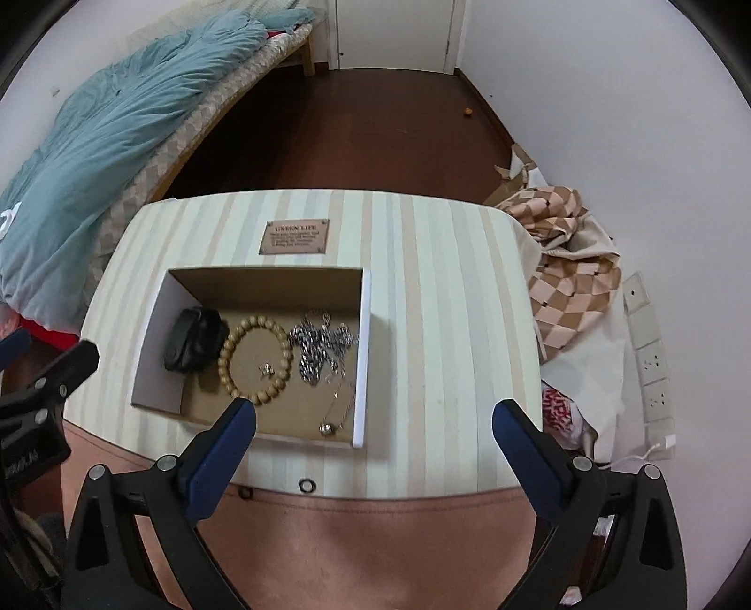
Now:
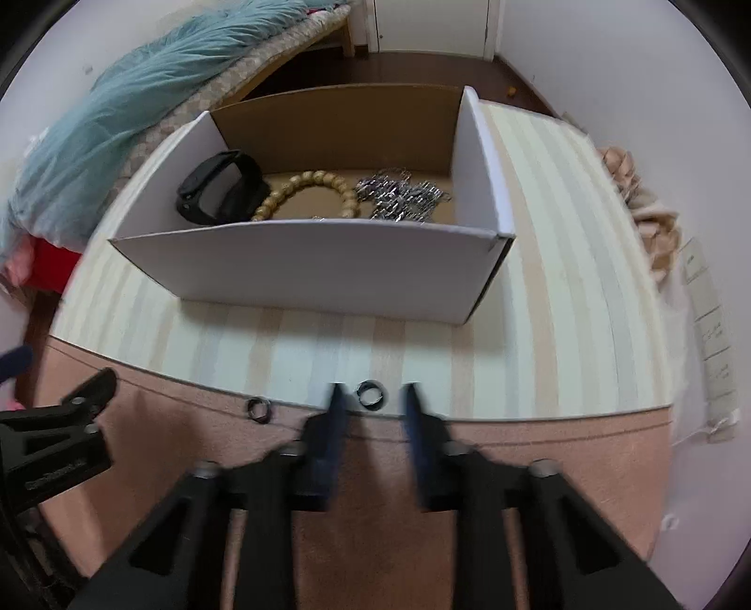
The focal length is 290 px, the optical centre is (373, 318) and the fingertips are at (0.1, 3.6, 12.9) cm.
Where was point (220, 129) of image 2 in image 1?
[183, 284]
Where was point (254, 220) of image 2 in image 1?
[220, 367]
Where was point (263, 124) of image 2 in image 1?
[213, 283]
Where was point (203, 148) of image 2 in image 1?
[172, 305]
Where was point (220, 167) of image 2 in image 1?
[190, 335]
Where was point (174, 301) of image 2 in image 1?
[174, 418]
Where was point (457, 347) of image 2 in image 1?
[357, 459]
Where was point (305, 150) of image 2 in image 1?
[250, 295]
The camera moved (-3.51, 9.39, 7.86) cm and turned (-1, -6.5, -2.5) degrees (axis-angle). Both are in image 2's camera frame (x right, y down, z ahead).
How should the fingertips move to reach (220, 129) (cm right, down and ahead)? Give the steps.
Match in image 1: (183, 284)
Lens distortion: too large to triangulate
Depth by eye ≈ 15.7 cm
Right of the camera ≈ -11.2 cm
Down from the camera ≈ -13.9 cm
From the fingertips = (right, down, depth) − fingertips = (-11.2, -13.9, 15.7) − (0.1, 3.6, 12.9) = (-11.3, -17.5, 2.8) cm
If I closed now, would that point be between the fingertips? no
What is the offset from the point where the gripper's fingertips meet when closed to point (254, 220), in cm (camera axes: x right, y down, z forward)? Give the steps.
Match in image 1: (220, 367)
Lens distortion: too large to triangulate
Depth by eye ≈ 17.2 cm
Right of the camera ≈ -7.8 cm
Down from the camera ≈ -6.5 cm
From the fingertips = (right, down, depth) − fingertips = (-7.8, -6.5, 17.2) − (0.1, 3.6, 12.9) = (-7.9, -10.1, 4.3) cm
If I closed now, would that point be between the fingertips? no
